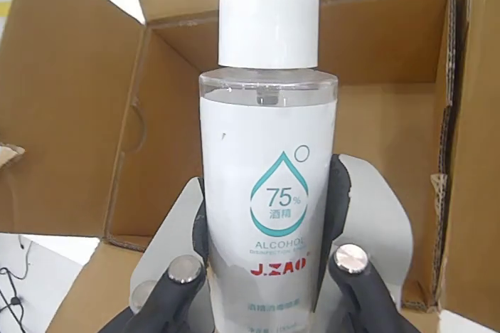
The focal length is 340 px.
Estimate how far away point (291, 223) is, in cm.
9.3
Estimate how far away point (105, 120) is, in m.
0.325
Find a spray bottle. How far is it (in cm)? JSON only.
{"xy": [266, 106], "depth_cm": 8.1}
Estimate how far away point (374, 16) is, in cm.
28.2
